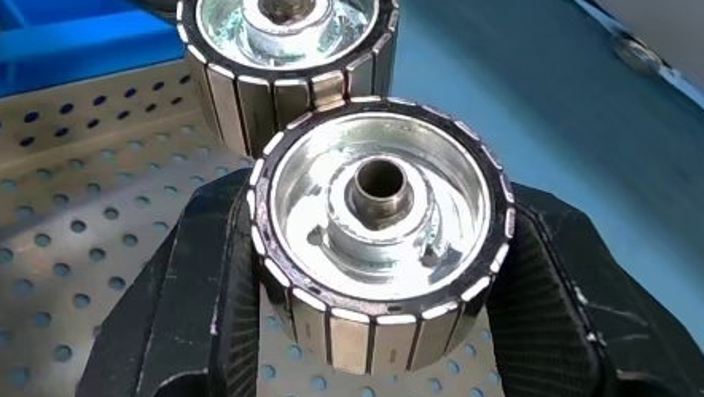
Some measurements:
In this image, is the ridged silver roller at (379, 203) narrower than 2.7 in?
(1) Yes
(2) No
1
